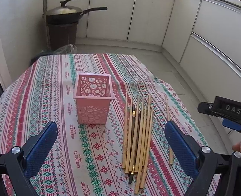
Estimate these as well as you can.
farther from lens, the lidded wok @ (67,12) or the patterned tablecloth @ (60,162): The lidded wok
less depth (the pink perforated square basket @ (93,104) vs the point at (151,64)): The pink perforated square basket @ (93,104)
direct distance the point at (70,25)–the lidded wok @ (67,12): 0.110 metres
